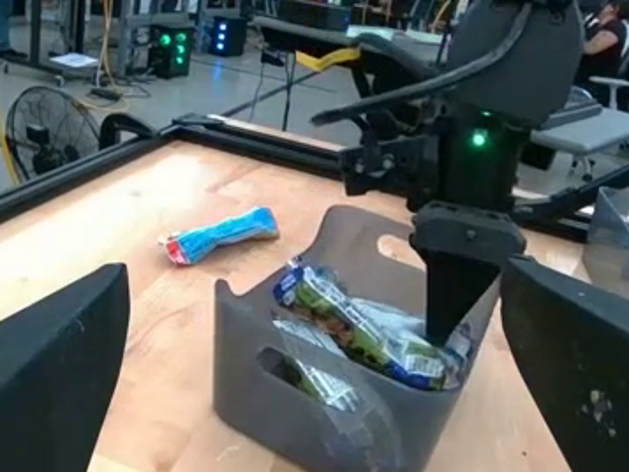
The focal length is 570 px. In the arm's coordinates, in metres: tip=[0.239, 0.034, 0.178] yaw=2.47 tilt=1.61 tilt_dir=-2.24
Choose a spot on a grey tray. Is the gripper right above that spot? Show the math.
Grey tray: pixel (365, 448)
Going straight down, the gripper lands: below the image
Offset right in the image ≈ 0.069 m
Offset up in the image ≈ 0.127 m
Image right, in the arm's axes = (cos(yaw), sin(yaw)) = (cos(2.47), sin(2.47)) = (-0.783, 0.622)
Image up, in the arm's axes = (-sin(yaw), cos(yaw)) = (-0.622, -0.783)
Move = offset right × image right + offset up × image up = 0.069 × (-0.783, 0.622) + 0.127 × (-0.622, -0.783) = (-0.133, -0.057) m
Target = tip + move = (0.239, 0.034) + (-0.133, -0.057) = (0.106, -0.023) m
Distance to move = √((-0.133)² + (-0.057)²) = 0.145 m
Lined up (within 0.02 m)? 0.145 ≥ 0.02, so no
